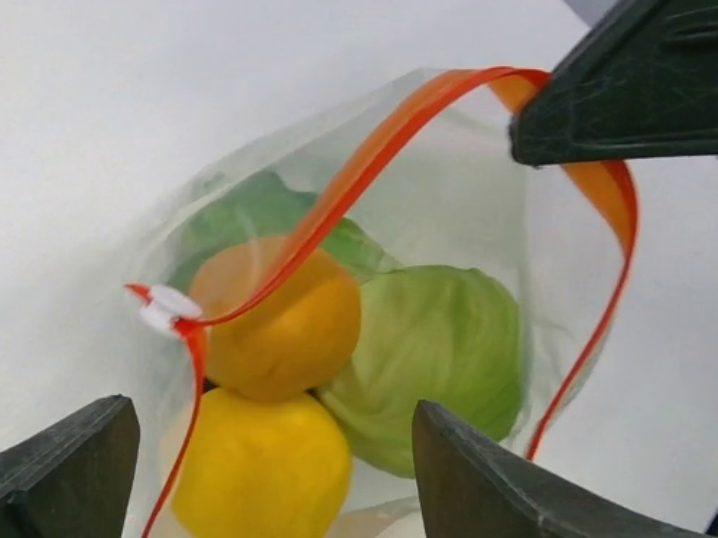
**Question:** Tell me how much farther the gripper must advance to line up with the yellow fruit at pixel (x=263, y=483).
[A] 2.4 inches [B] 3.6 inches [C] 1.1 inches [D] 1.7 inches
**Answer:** C

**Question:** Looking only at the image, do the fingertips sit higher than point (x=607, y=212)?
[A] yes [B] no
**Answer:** B

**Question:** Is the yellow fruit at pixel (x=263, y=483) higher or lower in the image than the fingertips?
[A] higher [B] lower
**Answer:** B

